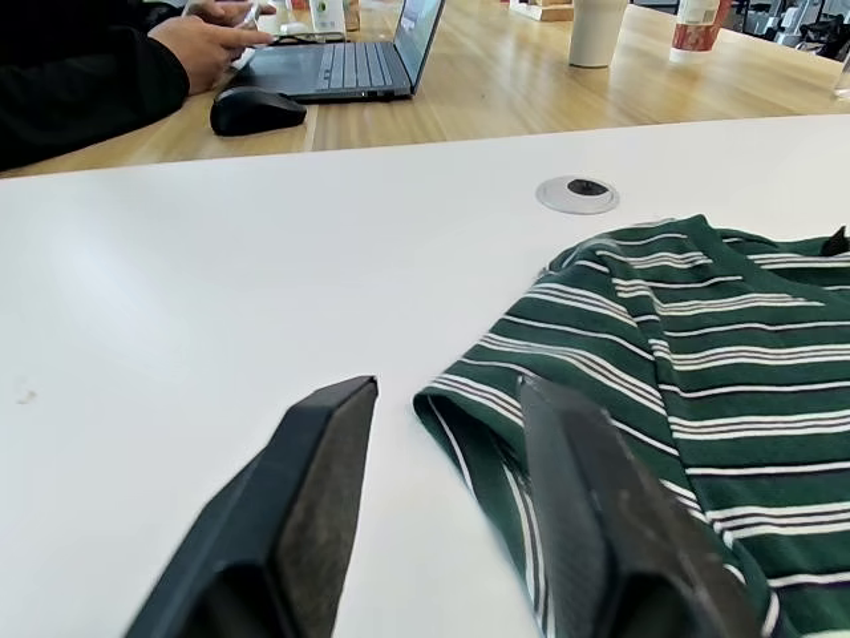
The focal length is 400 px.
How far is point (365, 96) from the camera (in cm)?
46.6
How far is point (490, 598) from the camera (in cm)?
12.4
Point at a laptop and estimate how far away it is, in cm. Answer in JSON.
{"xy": [343, 72], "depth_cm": 51.2}
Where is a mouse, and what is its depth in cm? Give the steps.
Pixel: (243, 109)
Endpoints: (211, 113), (303, 105)
Size in pixels = √((303 − 211)² + (113 − 105)²) = 92 px
Actual size ≈ 9.1 cm
Depth = focal length × actual size / size in pixels = 400 × 9.1 / 92 = 39.6 cm
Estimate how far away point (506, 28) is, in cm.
75.7
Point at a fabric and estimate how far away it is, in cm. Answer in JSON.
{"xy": [707, 335], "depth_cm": 18.8}
